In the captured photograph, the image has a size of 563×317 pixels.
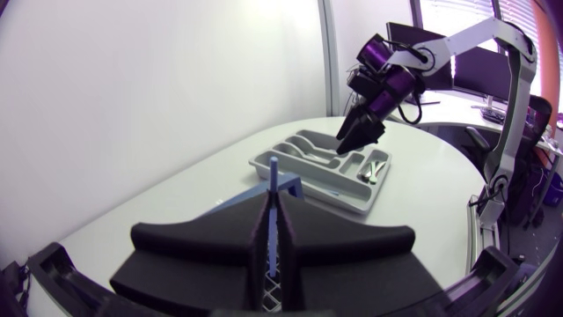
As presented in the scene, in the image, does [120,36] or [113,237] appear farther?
[120,36]

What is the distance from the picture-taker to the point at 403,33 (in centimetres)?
92.9

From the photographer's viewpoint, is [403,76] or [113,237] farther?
[113,237]

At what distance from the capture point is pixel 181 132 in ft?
2.211

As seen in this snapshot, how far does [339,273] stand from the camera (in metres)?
0.037

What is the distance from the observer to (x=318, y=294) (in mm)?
31

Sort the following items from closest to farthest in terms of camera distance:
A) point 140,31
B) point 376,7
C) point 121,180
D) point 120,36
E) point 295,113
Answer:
point 120,36 < point 140,31 < point 121,180 < point 295,113 < point 376,7

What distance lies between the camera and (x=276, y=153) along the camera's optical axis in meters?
0.608

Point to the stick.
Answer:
(274,176)

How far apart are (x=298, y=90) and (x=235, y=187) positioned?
78.3 centimetres

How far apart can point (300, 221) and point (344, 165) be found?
1.654 feet

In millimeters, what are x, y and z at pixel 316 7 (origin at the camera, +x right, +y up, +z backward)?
(297, 939, -1123)

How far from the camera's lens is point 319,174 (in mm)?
524

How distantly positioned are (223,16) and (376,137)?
2.415 feet

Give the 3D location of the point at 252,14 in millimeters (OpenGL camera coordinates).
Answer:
(-98, 594, -778)

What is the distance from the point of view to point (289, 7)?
3.084 feet

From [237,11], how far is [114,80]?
0.567 meters

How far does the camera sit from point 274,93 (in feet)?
3.288
